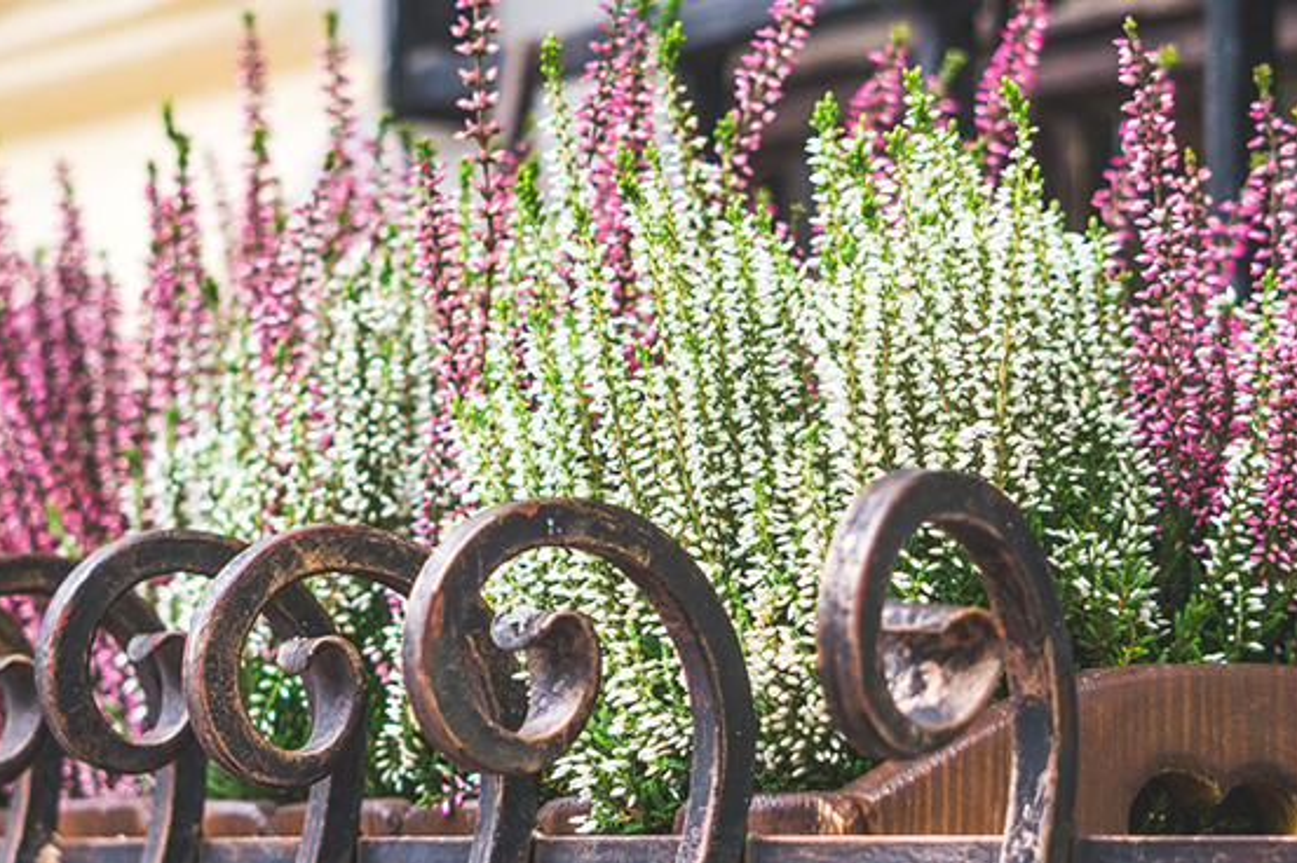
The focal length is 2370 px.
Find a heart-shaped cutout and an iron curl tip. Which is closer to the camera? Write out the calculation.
Heart-shaped cutout: at (1216, 817), depth ≈ 86.3 cm
Iron curl tip: at (922, 641), depth ≈ 71.0 cm
Compare the depths: 71.0 < 86.3
Answer: iron curl tip
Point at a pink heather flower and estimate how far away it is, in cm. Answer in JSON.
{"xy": [1171, 289], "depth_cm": 88.2}
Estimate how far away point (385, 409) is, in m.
1.01
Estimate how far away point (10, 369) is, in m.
1.15
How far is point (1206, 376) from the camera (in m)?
0.89
